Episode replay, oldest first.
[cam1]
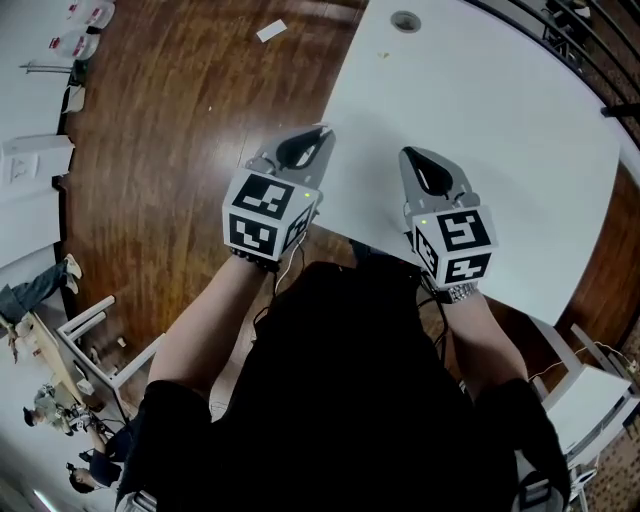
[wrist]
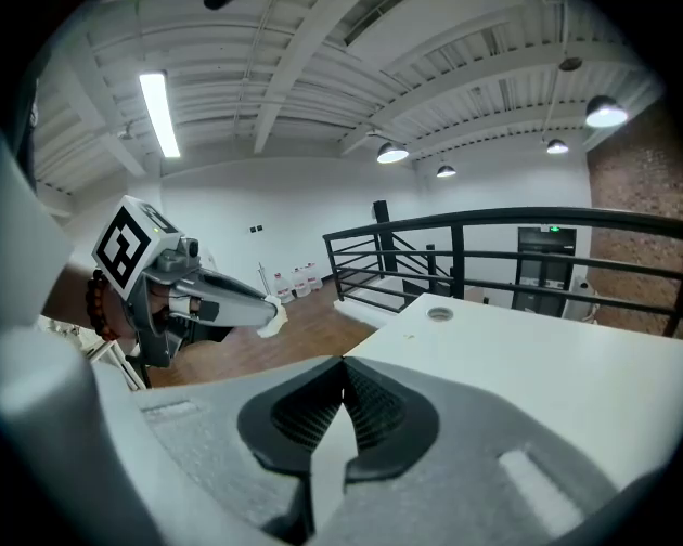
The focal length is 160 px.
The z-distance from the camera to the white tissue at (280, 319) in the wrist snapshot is 0.6 feet.
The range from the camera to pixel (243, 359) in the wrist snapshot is 5.3 feet.
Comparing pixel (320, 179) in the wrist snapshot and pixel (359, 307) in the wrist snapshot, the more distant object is pixel (320, 179) in the wrist snapshot.
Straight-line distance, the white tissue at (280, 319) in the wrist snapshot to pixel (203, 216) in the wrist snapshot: 10.2 feet.
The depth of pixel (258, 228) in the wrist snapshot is 8.8 feet.
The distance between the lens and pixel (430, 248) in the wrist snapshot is 11.2 feet.
